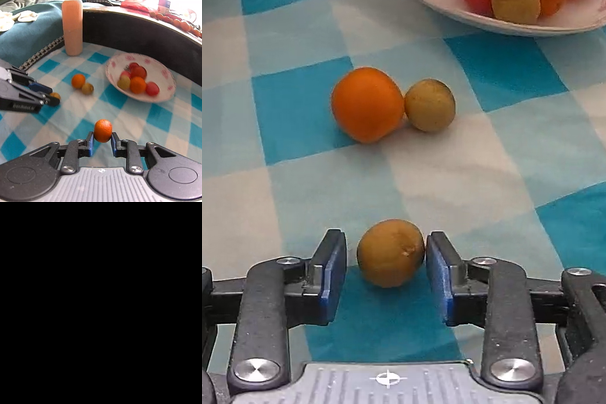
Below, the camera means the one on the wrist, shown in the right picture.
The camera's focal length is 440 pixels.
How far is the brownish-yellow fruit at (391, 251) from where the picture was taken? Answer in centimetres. Around 14.3 cm.
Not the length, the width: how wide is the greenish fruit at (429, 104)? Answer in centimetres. Around 2.3 cm.
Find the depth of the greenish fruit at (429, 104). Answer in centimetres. Around 18.9 cm.
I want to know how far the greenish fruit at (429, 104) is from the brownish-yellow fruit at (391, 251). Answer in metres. Around 0.072 m.
